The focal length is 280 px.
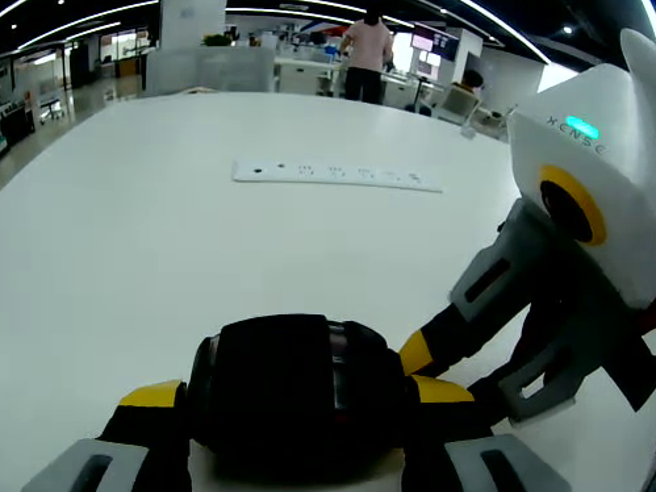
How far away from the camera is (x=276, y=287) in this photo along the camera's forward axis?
0.203 metres

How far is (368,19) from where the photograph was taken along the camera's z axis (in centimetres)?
227.6

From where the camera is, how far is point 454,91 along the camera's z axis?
253.4 cm

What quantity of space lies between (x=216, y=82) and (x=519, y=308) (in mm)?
1020

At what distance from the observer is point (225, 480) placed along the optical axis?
96 millimetres

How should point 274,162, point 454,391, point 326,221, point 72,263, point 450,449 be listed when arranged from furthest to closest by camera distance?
point 274,162 > point 326,221 > point 72,263 > point 454,391 > point 450,449

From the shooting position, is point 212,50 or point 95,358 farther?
point 212,50

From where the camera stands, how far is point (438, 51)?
131.68 inches

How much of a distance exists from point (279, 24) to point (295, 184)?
20.368 feet

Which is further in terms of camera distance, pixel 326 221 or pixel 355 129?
pixel 355 129

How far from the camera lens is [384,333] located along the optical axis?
18.9 cm

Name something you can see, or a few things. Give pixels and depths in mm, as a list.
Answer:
- black tape measure [297, 367]: 73 mm

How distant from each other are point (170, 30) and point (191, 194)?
191.95 inches

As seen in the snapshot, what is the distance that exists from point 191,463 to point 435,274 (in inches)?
9.64

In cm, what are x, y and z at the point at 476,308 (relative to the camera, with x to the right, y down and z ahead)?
(7.3, 3.0, 12.0)

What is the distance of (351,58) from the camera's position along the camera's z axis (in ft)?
8.559

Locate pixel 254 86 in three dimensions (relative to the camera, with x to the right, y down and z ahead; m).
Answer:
(-0.254, -0.574, 0.855)

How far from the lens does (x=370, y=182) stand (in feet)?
1.214
